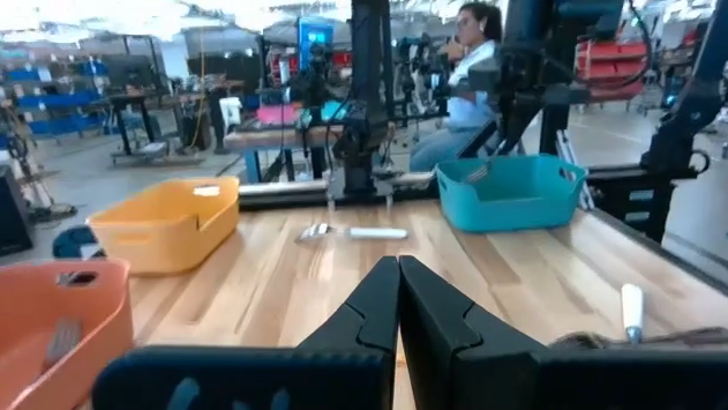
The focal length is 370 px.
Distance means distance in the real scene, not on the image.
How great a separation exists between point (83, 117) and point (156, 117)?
924 millimetres

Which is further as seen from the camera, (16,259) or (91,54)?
(91,54)

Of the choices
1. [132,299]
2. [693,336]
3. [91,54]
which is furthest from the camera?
[91,54]

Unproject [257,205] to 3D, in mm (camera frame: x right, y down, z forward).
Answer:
(-201, 0, 710)

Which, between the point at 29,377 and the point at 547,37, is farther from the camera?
the point at 547,37

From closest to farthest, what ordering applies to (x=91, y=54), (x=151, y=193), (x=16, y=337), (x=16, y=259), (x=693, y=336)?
(x=693, y=336) < (x=16, y=337) < (x=151, y=193) < (x=16, y=259) < (x=91, y=54)

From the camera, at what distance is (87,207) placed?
3.452m

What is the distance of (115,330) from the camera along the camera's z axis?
0.328 m

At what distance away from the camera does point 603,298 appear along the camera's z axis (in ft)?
1.243

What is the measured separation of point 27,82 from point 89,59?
791 mm

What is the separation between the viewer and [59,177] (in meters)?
4.524

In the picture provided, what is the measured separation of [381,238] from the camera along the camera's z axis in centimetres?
55.5

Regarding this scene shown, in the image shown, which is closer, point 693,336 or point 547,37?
point 693,336

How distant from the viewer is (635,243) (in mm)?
484

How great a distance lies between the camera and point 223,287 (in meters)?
0.457

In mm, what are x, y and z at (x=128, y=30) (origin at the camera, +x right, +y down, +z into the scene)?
(-3197, -2365, 5059)

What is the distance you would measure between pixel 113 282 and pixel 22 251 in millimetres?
3222

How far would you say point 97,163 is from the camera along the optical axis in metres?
5.110

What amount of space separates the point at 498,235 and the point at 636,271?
0.169 m

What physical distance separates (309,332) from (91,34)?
247.44 inches

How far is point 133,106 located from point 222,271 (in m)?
5.733

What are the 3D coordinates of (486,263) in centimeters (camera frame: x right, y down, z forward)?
(15.2, 7.3, 46.3)

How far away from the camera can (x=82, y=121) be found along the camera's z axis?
5108 millimetres
